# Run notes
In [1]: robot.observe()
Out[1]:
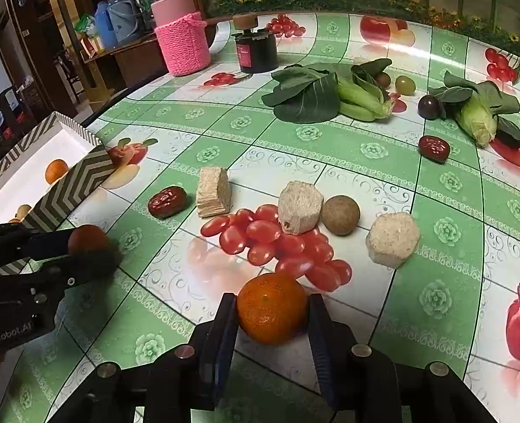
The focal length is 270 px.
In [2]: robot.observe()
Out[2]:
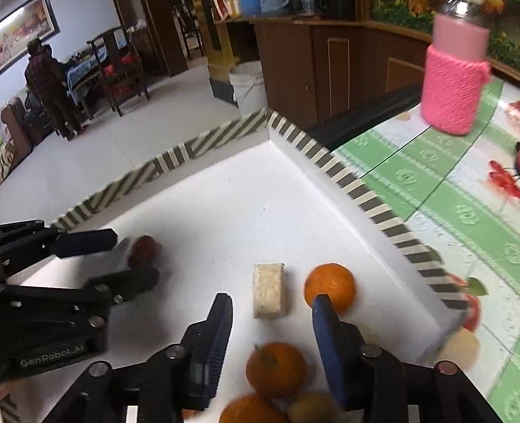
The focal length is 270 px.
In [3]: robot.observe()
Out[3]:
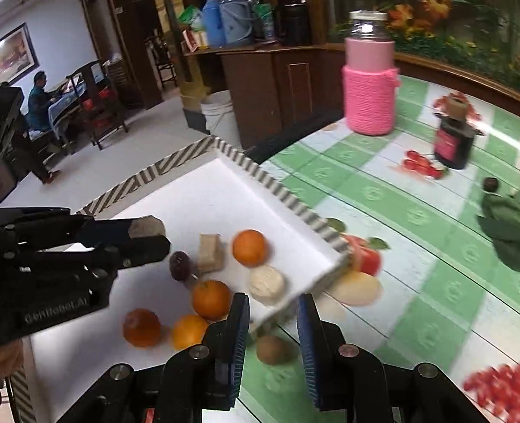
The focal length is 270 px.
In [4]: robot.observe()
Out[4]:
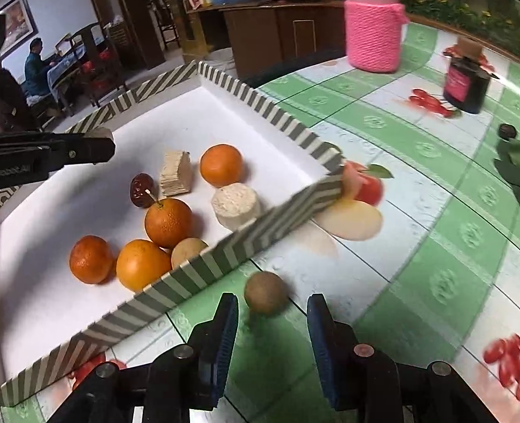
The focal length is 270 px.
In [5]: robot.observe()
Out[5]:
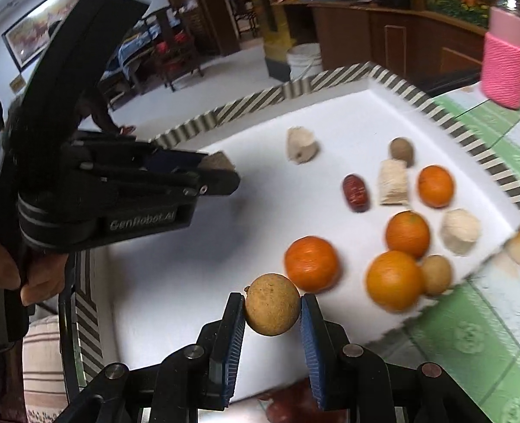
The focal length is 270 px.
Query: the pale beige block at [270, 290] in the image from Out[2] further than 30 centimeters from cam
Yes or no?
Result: No
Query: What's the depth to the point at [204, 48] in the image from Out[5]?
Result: About 331.7 centimeters
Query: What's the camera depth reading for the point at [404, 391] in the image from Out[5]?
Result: About 5.7 centimeters
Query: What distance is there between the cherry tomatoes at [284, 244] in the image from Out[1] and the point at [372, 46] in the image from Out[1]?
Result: About 38.2 centimeters
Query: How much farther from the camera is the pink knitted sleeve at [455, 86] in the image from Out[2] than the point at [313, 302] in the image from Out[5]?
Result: 10.6 centimeters
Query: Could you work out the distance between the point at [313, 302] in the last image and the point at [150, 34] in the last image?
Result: About 327.4 centimeters
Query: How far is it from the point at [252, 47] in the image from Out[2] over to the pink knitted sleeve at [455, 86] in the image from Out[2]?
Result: About 189.2 centimeters
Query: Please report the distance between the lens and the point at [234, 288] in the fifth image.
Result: About 16.8 centimeters
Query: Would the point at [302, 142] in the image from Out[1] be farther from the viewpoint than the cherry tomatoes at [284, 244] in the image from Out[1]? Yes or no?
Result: Yes
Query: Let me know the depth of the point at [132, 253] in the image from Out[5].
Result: About 20.8 centimeters
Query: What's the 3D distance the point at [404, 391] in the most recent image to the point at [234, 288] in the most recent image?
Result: About 12.7 centimeters
